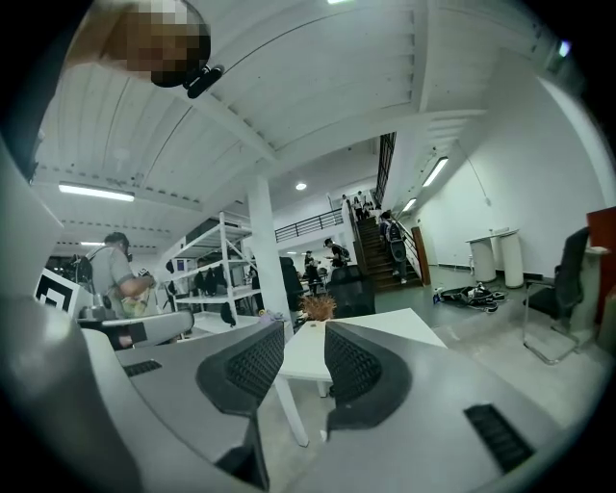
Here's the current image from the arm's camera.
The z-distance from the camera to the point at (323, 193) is 6.8 m.
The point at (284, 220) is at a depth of 7.8 m.
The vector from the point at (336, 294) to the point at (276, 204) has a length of 6.8 m.
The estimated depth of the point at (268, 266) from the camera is 1.7 m.
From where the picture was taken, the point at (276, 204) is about 7.4 m away.
